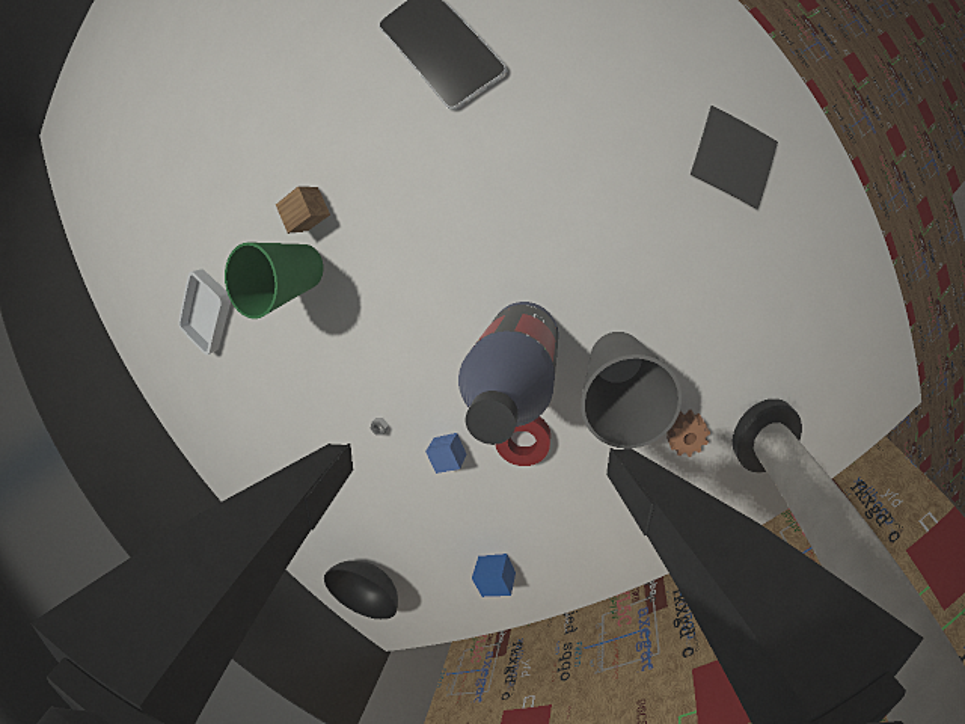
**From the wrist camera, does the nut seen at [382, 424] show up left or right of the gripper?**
left

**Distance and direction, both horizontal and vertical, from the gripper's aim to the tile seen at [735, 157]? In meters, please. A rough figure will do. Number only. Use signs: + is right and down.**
[0.24, -0.19]

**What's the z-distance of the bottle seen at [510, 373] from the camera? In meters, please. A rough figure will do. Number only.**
0.25

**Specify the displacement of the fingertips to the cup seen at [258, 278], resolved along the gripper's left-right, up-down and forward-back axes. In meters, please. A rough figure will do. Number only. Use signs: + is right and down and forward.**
[-0.25, -0.07, 0.28]

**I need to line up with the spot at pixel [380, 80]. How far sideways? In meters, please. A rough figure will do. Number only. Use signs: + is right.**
-0.11

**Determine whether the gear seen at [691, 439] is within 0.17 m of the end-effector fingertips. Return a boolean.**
False

